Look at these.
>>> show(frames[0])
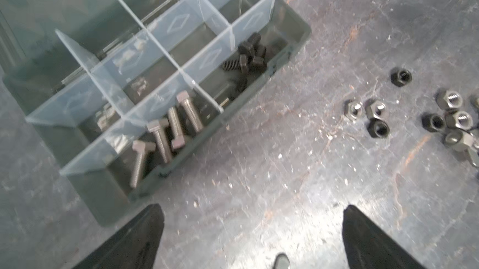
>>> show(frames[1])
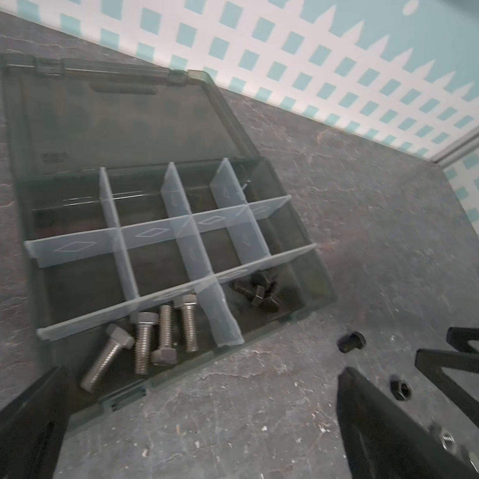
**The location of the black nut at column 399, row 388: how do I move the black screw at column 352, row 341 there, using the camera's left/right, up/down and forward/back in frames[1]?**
Right: 5.7 centimetres, then down: 5.2 centimetres, then back: 0.5 centimetres.

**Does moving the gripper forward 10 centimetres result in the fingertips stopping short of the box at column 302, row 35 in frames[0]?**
Yes.

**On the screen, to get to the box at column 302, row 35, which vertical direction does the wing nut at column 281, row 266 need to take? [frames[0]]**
Up.

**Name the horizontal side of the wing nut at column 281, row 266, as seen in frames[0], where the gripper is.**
Left.

